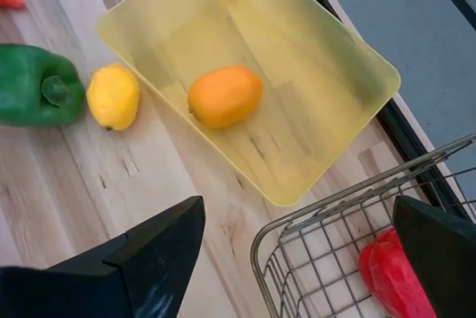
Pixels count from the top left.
- If I push the red toy pepper at <386, 269> from its right side, will it move away from the centre or toward the centre of the photo?
= toward the centre
- For someone behind the camera facing the same way, is the green pepper at <35, 87> on their right-hand side?
= no
- With pixel rows counted downward from the top edge, which has the smaller row number, the red toy pepper at <386, 269> or the green pepper at <35, 87>?
= the green pepper
- For a person standing opposite the camera and facing it, which side of the red toy pepper at <386, 269> is the green pepper at <35, 87> on from their point of view, right or left?
= right
